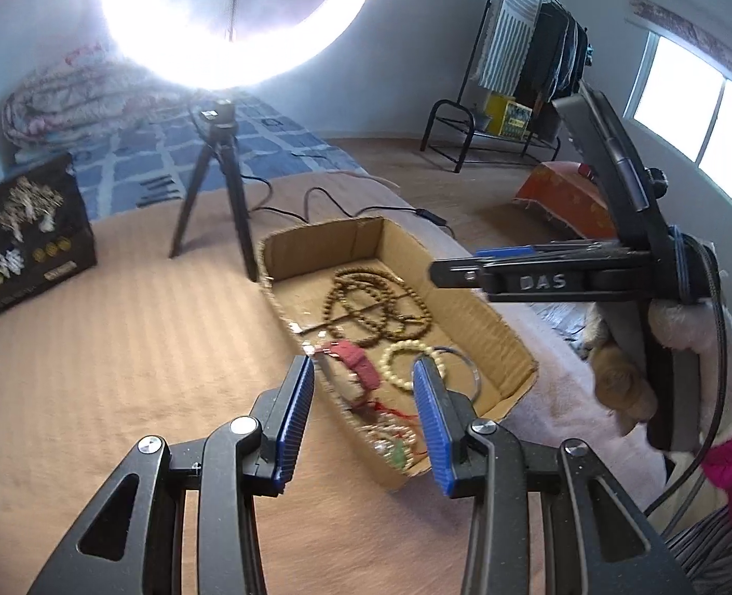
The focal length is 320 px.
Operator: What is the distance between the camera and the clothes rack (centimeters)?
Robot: 143.6 cm
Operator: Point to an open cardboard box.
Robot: x=484, y=320
